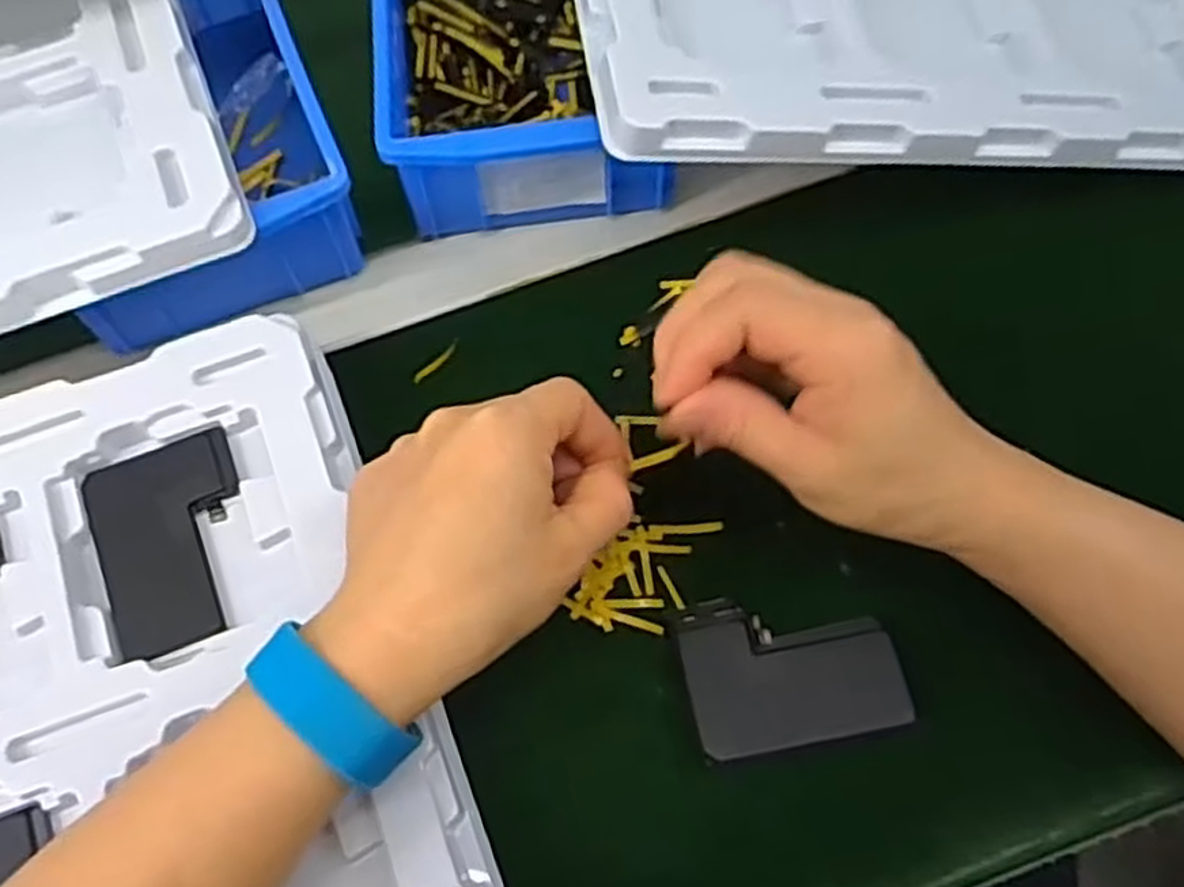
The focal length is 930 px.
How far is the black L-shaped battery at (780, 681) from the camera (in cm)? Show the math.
Endpoints: (684, 681), (906, 681)
Actual span ≈ 8.5 cm
Apparent span = 906 - 684 = 222 px
Depth = focal length × actual span / apparent span = 930 × 8.5 / 222 = 35.6 cm
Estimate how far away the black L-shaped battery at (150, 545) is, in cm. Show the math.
Endpoints: (151, 450), (195, 644)
Actual span ≈ 7.5 cm
Apparent span = √((195 - 151)² + (644 - 450)²) = 199 px
Depth = focal length × actual span / apparent span = 930 × 7.5 / 199 = 35.1 cm
